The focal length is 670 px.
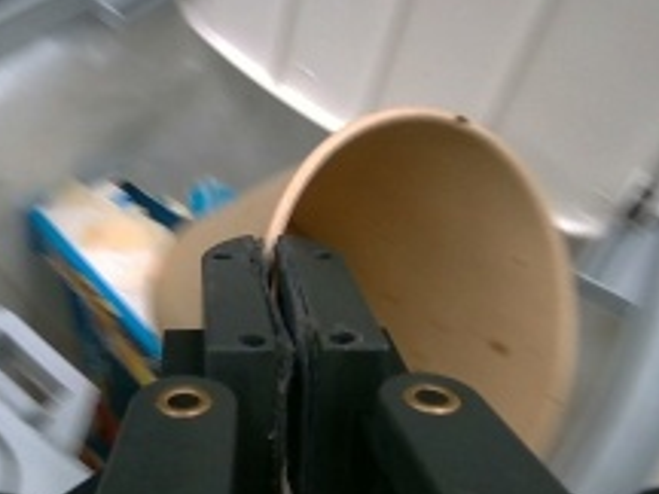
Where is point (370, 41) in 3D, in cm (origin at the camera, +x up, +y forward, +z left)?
(5.6, 18.5, -1.0)

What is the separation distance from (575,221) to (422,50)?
5.7 cm

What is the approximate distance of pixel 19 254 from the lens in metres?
0.207

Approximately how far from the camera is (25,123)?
18.8 cm

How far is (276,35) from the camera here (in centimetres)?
20.1

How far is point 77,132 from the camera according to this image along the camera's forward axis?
0.211 metres

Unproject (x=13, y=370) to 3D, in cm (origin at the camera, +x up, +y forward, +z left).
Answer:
(-2.3, 11.5, 5.8)

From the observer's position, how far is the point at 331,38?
191 mm

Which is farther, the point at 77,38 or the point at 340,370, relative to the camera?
the point at 77,38

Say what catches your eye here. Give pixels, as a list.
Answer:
- paper cup [440, 257]

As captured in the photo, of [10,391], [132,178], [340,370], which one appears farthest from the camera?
[132,178]

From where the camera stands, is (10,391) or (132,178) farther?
(132,178)

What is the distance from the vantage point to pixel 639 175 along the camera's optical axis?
0.536ft

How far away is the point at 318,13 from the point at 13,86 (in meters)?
0.090

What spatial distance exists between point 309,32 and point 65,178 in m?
0.095

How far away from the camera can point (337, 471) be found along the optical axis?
83 mm

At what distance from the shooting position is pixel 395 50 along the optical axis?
7.17 inches

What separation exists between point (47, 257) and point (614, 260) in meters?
0.166
